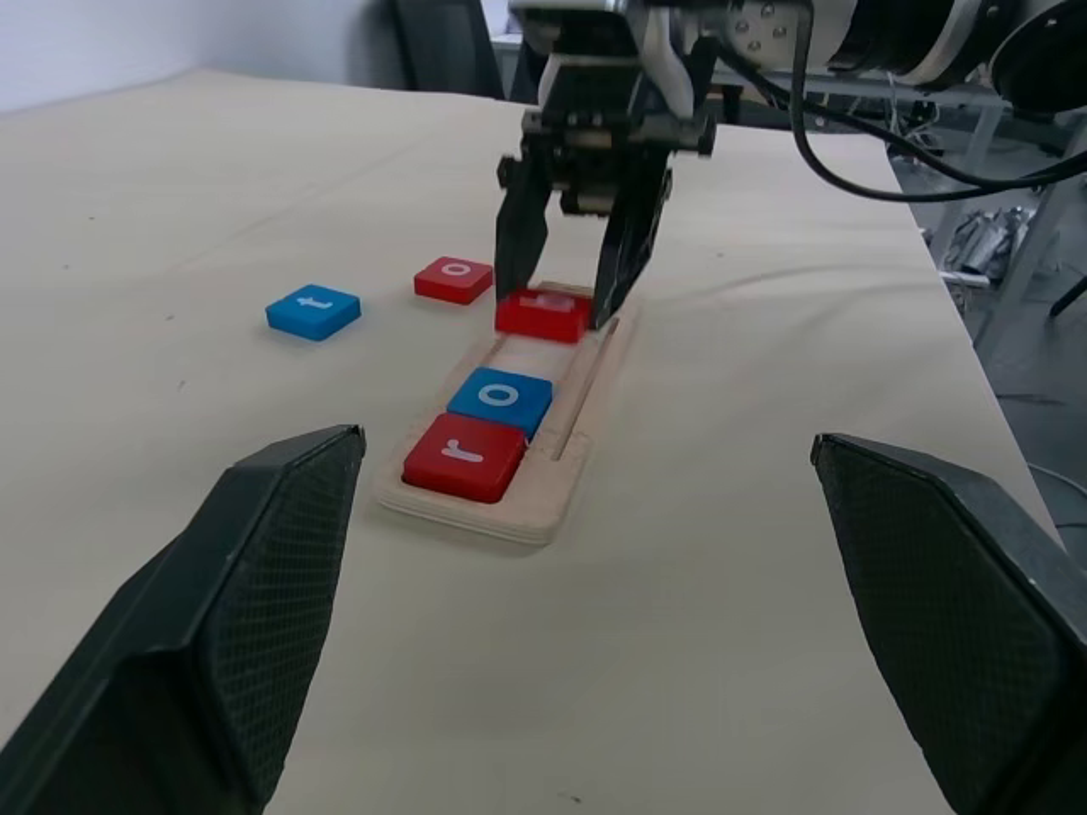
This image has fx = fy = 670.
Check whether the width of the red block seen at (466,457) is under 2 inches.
yes

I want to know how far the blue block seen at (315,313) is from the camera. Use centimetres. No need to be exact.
approx. 31 centimetres

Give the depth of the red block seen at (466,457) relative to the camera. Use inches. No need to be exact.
approx. 9 inches

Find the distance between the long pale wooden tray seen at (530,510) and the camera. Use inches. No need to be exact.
approx. 8 inches

